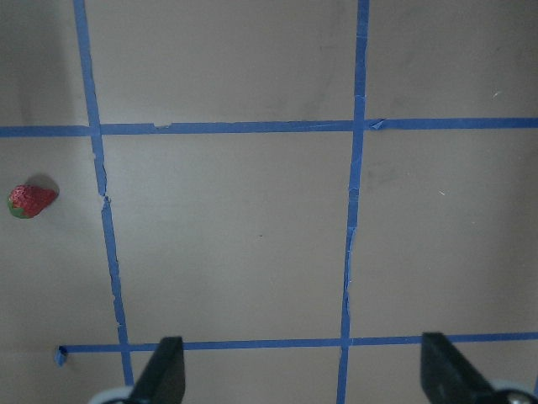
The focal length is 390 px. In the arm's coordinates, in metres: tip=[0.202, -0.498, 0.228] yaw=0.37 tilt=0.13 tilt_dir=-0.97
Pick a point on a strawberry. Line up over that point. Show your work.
Strawberry: pixel (29, 199)
Spot straight below the gripper: (277, 207)
Error right in the image ≈ -0.224 m
Error up in the image ≈ 0.020 m
Image right, in the arm's axes = (cos(yaw), sin(yaw)) = (cos(0.37), sin(0.37)) = (0.932, 0.362)
Image up, in the arm's axes = (-sin(yaw), cos(yaw)) = (-0.362, 0.932)
Move = error right × image right + error up × image up = -0.224 × (0.932, 0.362) + 0.020 × (-0.362, 0.932) = (-0.216, -0.062) m
Goal = tip + move = (0.202, -0.498) + (-0.216, -0.062) = (-0.014, -0.560) m
Length of the move = √((-0.216)² + (-0.062)²) = 0.225 m
Lined up to begin with (within 0.02 m)? 0.225 ≥ 0.02, so no
